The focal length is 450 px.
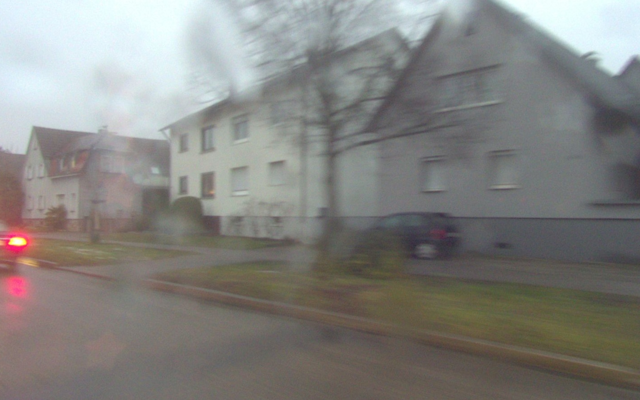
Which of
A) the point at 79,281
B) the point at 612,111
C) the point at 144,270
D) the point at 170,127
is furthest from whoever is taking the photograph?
the point at 170,127

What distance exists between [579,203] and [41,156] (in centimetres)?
4438

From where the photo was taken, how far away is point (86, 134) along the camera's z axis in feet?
149

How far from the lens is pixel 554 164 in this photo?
42.9ft

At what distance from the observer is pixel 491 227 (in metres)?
14.3

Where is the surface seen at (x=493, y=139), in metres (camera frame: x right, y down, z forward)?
(5.58, -1.89, 14.33)

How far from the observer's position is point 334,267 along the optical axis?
9349mm

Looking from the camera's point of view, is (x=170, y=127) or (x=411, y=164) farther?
(x=170, y=127)

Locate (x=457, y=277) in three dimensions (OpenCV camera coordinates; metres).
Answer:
(2.86, 1.57, 9.25)

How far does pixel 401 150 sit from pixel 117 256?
1038 centimetres

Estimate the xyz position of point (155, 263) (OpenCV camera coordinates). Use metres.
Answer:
(-4.94, 1.85, 13.53)

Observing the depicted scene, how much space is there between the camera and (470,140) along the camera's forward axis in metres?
14.8

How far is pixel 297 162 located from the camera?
20153 millimetres

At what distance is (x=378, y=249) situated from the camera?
8933mm

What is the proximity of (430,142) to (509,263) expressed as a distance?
5.54 meters

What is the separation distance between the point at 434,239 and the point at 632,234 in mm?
5126

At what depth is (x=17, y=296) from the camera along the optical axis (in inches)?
325

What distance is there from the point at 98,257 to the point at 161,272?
3847mm

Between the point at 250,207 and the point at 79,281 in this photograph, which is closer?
the point at 79,281

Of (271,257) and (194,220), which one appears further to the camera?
(194,220)

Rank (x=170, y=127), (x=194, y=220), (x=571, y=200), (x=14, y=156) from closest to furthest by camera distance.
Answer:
(x=571, y=200) → (x=194, y=220) → (x=170, y=127) → (x=14, y=156)

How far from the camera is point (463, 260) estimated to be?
12.9 m

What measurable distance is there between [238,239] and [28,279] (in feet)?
38.7
